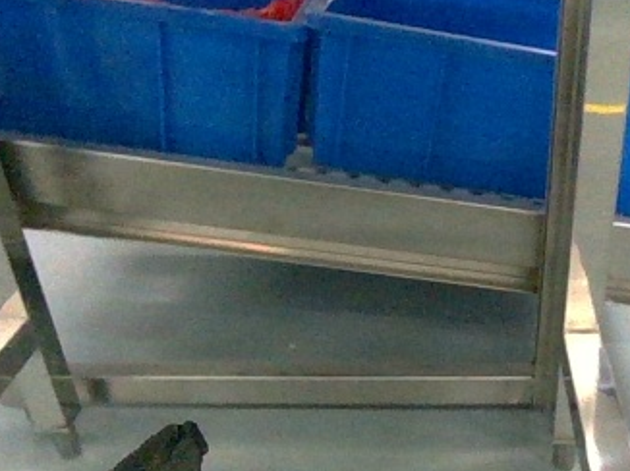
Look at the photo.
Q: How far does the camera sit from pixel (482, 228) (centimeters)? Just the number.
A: 85.5
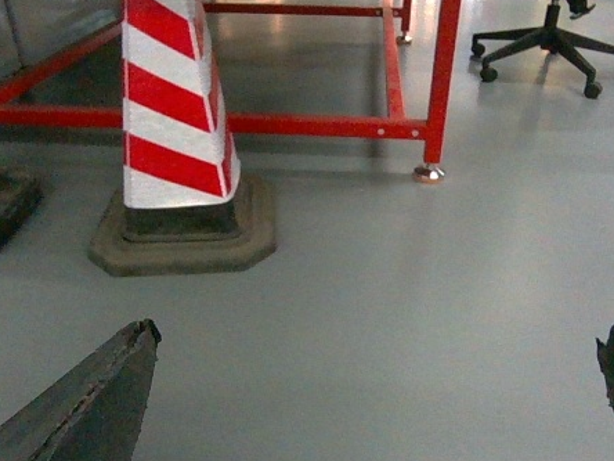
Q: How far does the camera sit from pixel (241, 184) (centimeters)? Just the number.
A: 127.0
